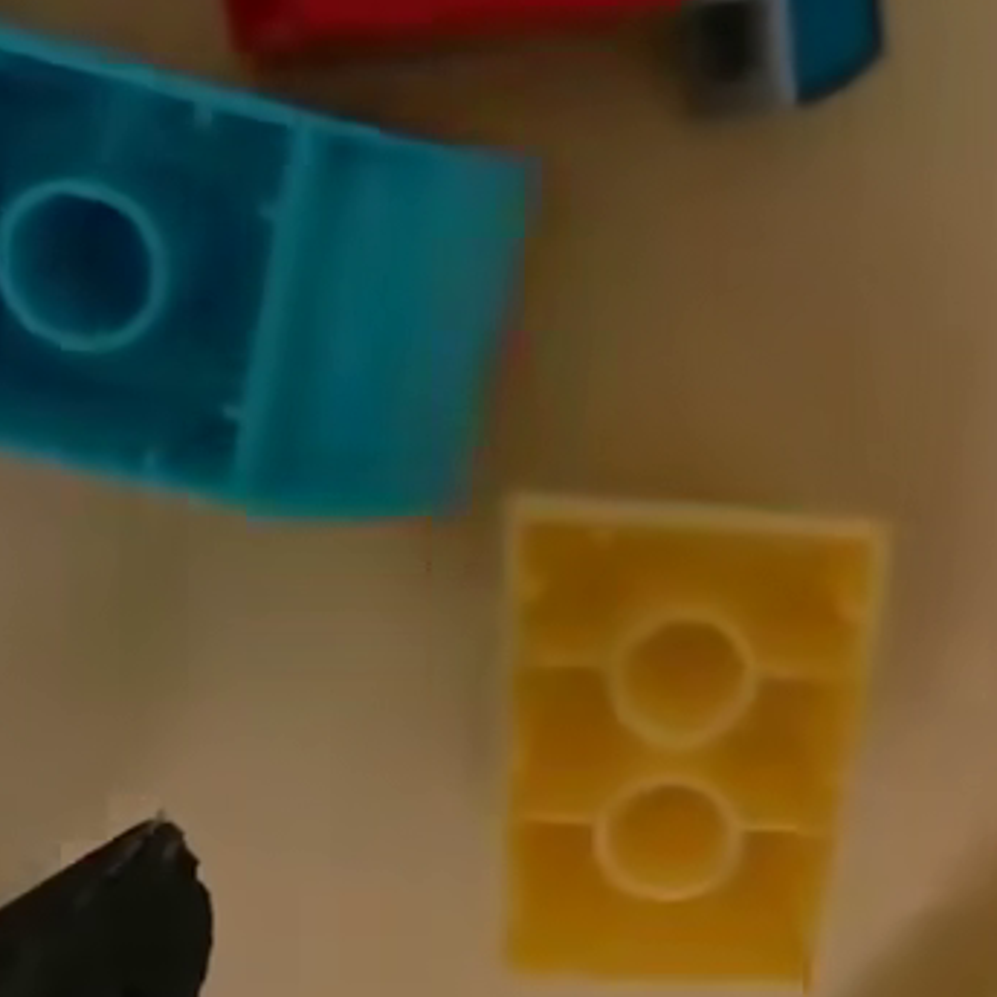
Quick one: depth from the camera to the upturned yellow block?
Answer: About 4.0 inches.
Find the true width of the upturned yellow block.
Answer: About 1.2 inches.
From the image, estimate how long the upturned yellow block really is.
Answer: About 1.8 inches.
